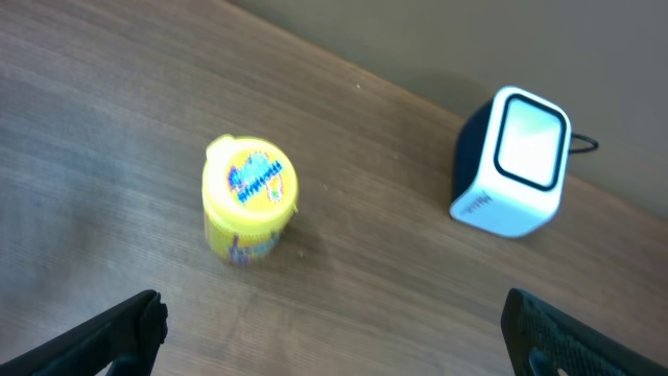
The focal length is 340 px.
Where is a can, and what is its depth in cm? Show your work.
Position in the image: (248, 175)
Edge pixels: (203, 199), (295, 199)
Size in pixels = 295 - 203 = 92 px
Real size ≈ 5.1 cm
Depth = focal length * real size / size in pixels = 340 * 5.1 / 92 = 18.8 cm
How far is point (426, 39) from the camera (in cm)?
36.9
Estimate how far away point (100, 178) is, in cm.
25.8
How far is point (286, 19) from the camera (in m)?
0.40
